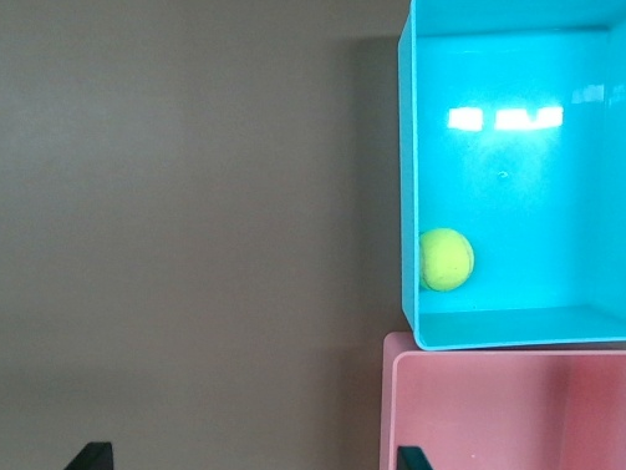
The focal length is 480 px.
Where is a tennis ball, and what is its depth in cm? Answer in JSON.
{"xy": [446, 258], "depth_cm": 48.4}
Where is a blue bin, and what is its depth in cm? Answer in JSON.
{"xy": [537, 327], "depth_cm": 49.1}
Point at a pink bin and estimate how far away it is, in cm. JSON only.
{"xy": [512, 443], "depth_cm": 57.2}
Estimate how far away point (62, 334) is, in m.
0.556
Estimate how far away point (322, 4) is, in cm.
49.4
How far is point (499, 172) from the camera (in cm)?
52.2
